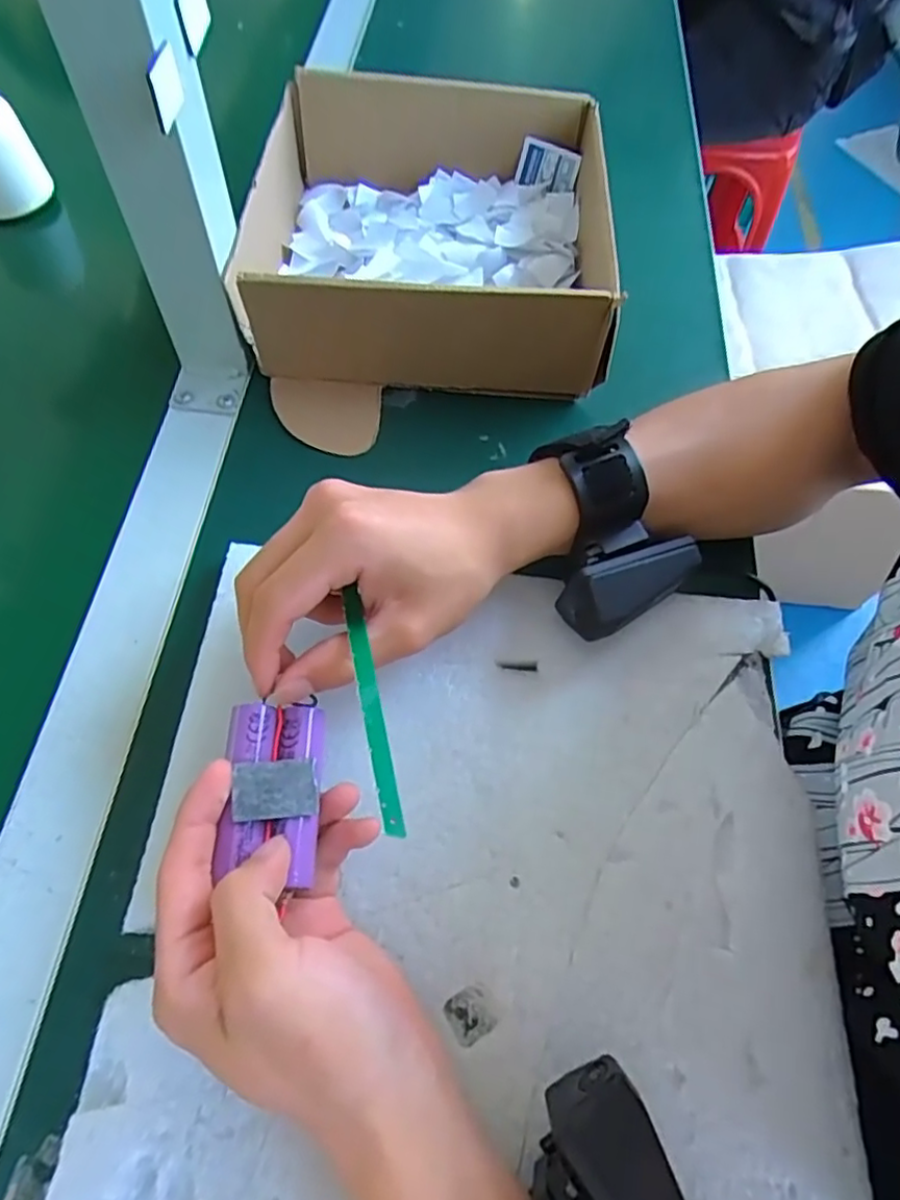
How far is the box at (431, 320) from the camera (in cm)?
42.4
